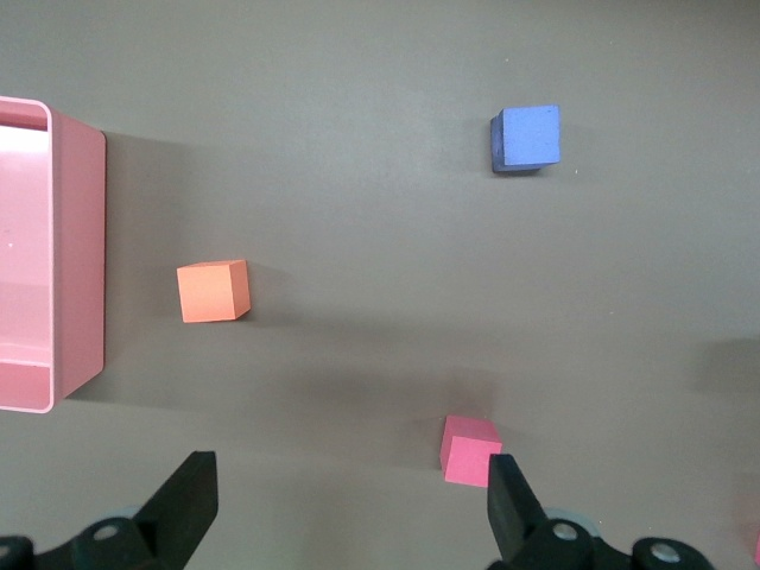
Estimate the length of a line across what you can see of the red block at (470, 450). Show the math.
Physical size ≈ 7.7 cm
Endpoints: (465, 484), (476, 419)
Apparent size = √((476 − 465)² + (484 − 419)²) = 66 px
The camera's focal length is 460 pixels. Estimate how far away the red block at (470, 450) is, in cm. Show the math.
Depth = focal length × physical size / apparent size = 460 × 7.7 / 66 = 53.7 cm
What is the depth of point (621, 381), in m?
0.579
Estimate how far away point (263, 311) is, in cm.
57.2
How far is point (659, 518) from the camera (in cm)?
60.7
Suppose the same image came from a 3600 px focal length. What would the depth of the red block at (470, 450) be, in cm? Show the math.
Depth = focal length × physical size / apparent size = 3600 × 7.7 / 66 = 420.0 cm
